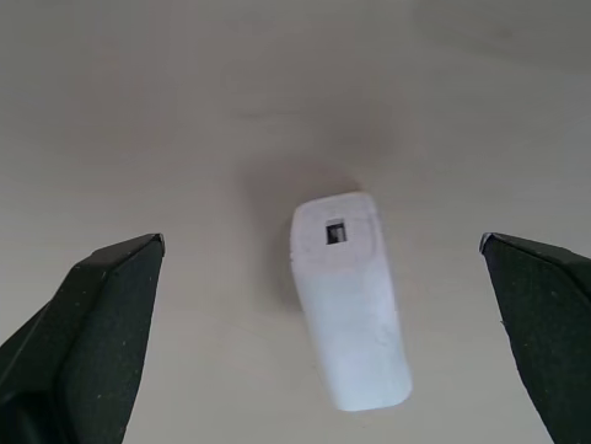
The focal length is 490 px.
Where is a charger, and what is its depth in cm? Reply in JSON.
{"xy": [350, 303], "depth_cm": 11.6}
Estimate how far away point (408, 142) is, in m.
0.125
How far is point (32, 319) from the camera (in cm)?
6.6
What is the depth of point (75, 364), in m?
0.061
